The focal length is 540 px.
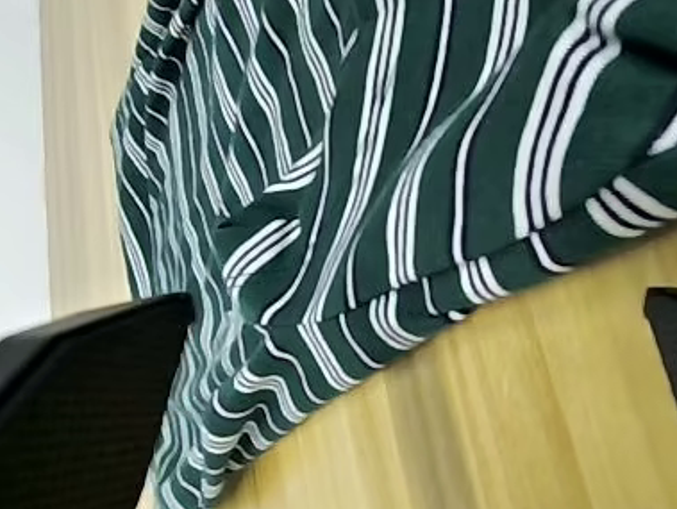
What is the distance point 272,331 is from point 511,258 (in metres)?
0.11

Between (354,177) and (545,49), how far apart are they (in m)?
0.07

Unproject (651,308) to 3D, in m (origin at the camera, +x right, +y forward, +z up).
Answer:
(0.051, 0.085, -0.009)

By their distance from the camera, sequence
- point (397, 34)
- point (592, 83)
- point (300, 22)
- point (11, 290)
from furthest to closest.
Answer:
point (11, 290) > point (300, 22) > point (397, 34) > point (592, 83)

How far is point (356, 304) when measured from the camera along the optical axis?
0.17 meters

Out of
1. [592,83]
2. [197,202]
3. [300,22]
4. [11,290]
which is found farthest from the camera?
[11,290]

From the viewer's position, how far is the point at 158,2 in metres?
0.32

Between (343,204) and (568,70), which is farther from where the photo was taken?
(343,204)

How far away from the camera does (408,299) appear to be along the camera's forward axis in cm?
15.8

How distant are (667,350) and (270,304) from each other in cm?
15.7

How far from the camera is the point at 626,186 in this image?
0.346ft

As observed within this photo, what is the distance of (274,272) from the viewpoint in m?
0.22

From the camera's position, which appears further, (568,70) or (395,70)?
(395,70)

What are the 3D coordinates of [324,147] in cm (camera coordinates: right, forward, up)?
(-0.5, 20.1, 3.9)

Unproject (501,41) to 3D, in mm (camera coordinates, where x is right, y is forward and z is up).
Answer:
(40, 134, 52)

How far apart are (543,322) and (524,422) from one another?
0.03 m

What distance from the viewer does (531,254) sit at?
0.413 feet

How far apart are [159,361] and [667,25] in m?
0.11

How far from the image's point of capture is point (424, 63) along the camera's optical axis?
15.4cm

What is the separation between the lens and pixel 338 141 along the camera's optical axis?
188mm

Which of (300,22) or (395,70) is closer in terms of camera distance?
(395,70)

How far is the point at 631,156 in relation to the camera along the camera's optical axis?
0.341 ft

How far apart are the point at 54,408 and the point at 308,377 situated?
15.0cm
